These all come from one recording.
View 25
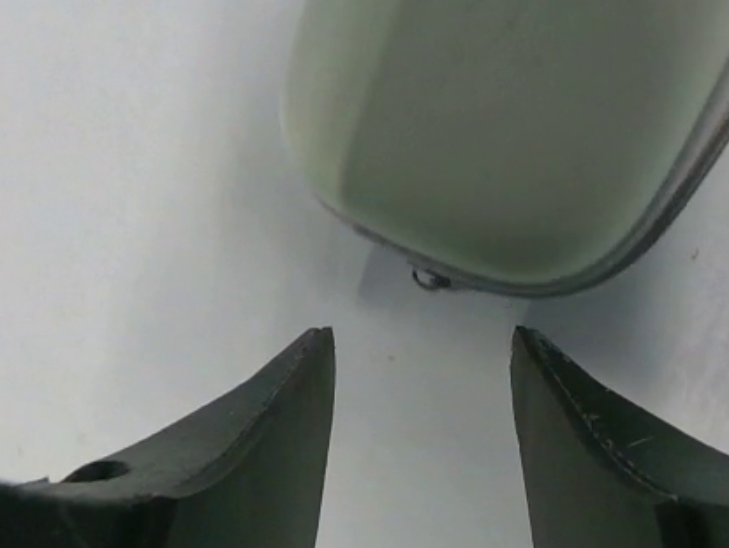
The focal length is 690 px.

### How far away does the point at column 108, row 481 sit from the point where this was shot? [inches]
~2.9 in

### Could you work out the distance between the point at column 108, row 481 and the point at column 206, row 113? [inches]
~4.9 in

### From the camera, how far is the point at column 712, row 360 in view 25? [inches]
~5.6 in

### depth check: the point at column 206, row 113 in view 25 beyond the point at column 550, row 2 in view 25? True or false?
true

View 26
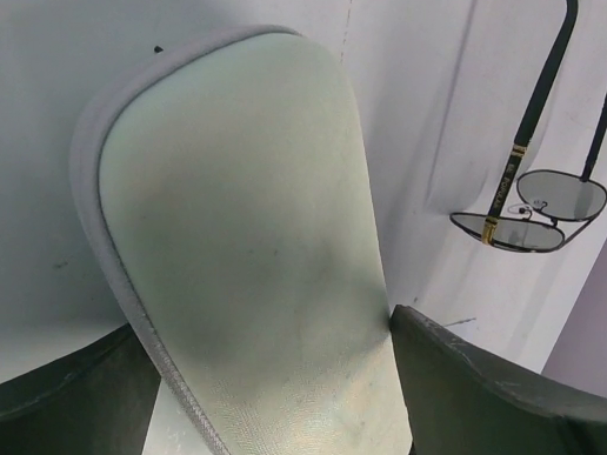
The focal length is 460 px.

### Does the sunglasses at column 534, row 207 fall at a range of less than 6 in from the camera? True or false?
false

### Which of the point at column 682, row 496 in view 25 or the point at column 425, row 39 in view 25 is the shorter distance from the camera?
the point at column 682, row 496 in view 25

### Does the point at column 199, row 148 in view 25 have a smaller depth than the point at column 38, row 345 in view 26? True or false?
false

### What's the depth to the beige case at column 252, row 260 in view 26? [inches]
~4.0 in

